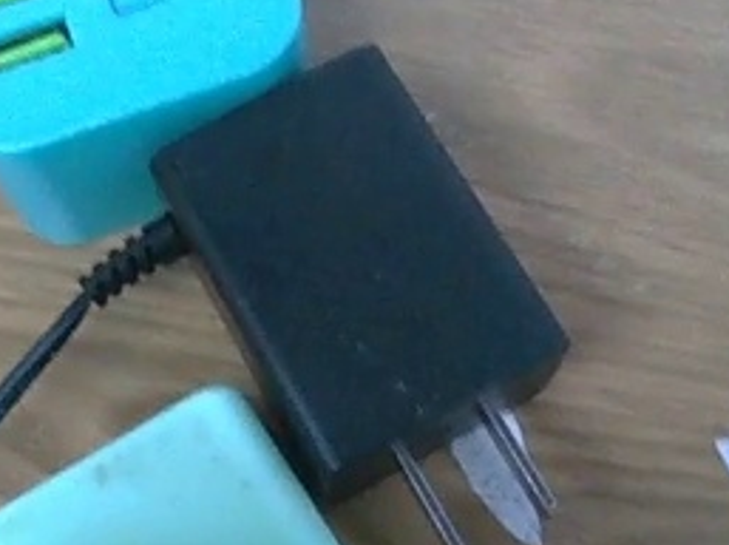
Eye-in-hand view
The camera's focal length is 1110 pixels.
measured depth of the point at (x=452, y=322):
5.2 inches
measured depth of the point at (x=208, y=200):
5.5 inches
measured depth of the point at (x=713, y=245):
6.5 inches
